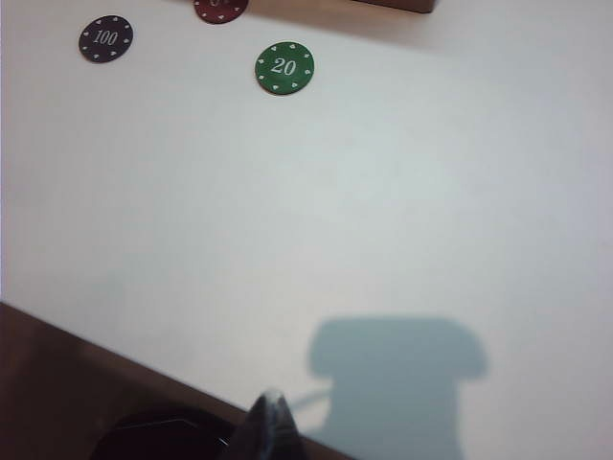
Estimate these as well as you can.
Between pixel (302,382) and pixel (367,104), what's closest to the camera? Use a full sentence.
From the camera's viewpoint, the closer of pixel (302,382) and pixel (367,104) is pixel (302,382).
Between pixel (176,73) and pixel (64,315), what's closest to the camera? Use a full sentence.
From the camera's viewpoint, the closer of pixel (176,73) and pixel (64,315) is pixel (64,315).
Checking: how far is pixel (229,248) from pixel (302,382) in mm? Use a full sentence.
The segment joining pixel (229,248) and pixel (302,382) has a length of 84 mm.
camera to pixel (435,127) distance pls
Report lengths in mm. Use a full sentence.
From where the picture was taken, pixel (435,127) is about 261 mm away.
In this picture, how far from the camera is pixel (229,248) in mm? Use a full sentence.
The depth of pixel (229,248) is 250 mm.
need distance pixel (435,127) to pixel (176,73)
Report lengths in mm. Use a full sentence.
Pixel (435,127) and pixel (176,73) are 172 mm apart.
